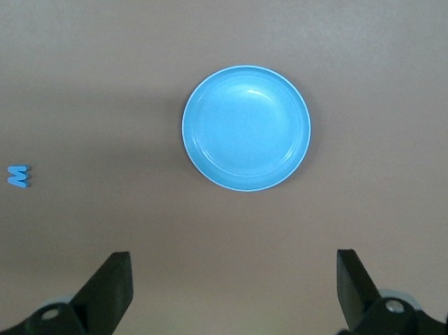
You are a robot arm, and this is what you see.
From the tips of the fingers, how far is it to the blue plate at (247, 117)?
=> approx. 39.4 cm
